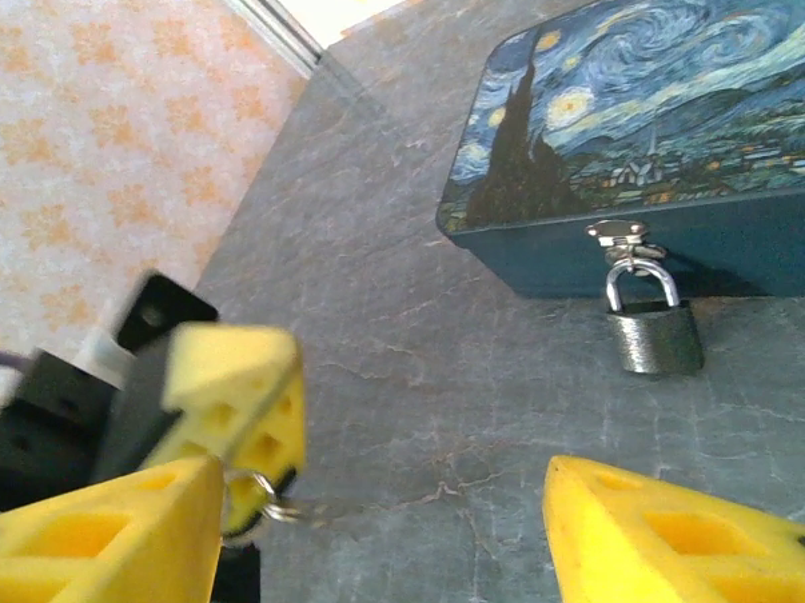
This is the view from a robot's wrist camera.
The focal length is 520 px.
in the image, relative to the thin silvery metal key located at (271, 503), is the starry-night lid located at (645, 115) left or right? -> right
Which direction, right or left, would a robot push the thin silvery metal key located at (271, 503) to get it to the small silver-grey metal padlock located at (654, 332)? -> right
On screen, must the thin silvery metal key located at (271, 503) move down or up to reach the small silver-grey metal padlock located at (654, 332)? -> up
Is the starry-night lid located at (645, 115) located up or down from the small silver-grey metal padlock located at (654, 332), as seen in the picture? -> up
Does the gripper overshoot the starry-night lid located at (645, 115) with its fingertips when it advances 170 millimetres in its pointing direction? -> yes
